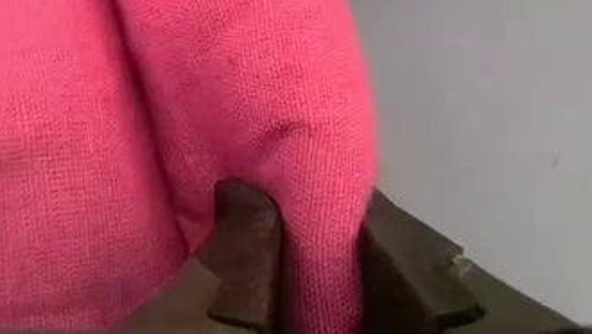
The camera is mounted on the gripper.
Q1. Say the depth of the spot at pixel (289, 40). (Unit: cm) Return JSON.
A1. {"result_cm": 9.3}

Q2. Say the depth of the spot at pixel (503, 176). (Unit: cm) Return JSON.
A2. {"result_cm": 13.7}

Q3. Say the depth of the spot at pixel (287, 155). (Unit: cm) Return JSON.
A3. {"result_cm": 9.0}

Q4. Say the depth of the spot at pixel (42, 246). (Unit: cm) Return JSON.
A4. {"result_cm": 9.9}

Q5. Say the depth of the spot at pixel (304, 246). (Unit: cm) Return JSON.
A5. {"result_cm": 8.7}

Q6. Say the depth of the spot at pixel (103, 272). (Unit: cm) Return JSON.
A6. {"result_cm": 10.4}

